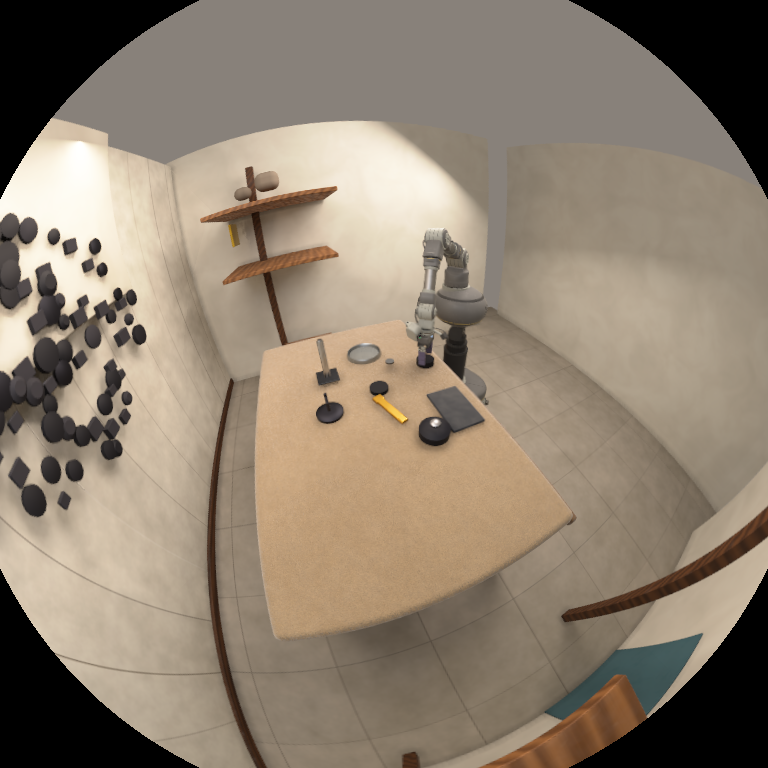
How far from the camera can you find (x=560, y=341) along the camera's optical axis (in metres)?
2.389

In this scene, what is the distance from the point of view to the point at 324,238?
1936 mm

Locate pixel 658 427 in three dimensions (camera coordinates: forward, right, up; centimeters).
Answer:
(132.6, 246.6, -39.1)

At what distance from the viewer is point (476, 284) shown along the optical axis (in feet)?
8.879

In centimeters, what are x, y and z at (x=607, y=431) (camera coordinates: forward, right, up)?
(154.4, 186.5, -39.6)

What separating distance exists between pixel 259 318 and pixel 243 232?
816 millimetres

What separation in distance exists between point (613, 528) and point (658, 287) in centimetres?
185.6

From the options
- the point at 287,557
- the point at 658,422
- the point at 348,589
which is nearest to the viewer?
the point at 348,589

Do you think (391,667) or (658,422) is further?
(658,422)

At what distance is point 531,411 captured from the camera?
72.07 inches

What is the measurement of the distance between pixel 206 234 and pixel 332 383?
181.1 centimetres

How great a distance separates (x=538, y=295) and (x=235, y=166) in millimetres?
3316

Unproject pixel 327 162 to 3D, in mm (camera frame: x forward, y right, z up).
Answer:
(1527, -466, 1828)

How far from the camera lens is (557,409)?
1.814 m

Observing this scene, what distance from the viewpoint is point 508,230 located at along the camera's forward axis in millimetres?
2559

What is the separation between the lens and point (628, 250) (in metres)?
1.251

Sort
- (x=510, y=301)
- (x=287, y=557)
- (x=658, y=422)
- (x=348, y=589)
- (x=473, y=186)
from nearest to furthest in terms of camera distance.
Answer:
(x=348, y=589), (x=287, y=557), (x=658, y=422), (x=473, y=186), (x=510, y=301)

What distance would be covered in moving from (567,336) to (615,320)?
65.6 centimetres

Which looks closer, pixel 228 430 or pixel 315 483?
pixel 315 483

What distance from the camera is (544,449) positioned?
153.1 centimetres

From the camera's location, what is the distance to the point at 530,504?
60.9 cm

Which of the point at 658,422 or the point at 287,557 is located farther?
the point at 658,422

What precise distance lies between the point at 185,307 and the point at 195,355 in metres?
0.397
